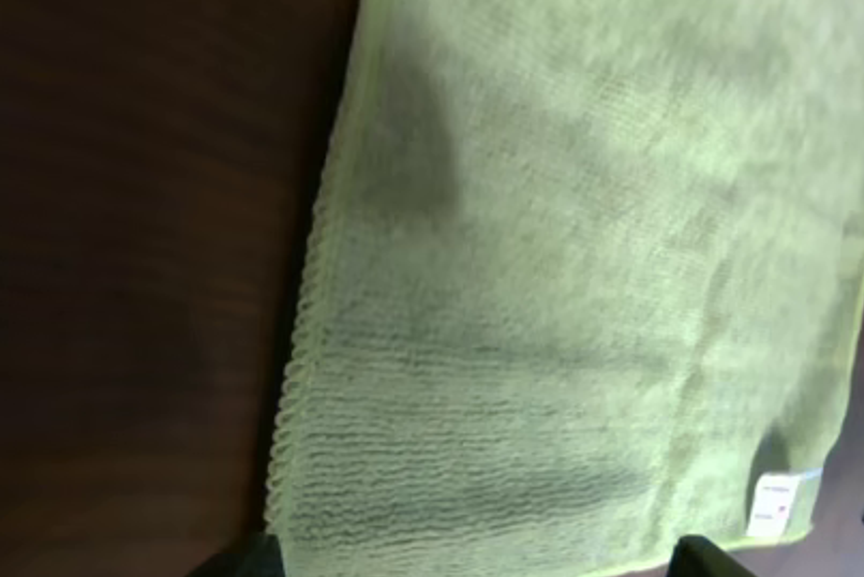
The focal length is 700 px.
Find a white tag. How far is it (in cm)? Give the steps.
Position in the image: (775, 492)
Endpoints: (763, 538), (780, 474)
Apparent size = sqrt((780 - 763)^2 + (538 - 474)^2) = 66 px
Physical size ≈ 3.2 cm
Distance from the camera = focal length * physical size / apparent size = 700 * 3.2 / 66 = 33.9 cm
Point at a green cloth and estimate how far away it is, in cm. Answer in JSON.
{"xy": [631, 97], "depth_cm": 18.4}
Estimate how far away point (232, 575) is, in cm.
7.8
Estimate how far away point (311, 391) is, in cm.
13.0
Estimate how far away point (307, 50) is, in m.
0.11
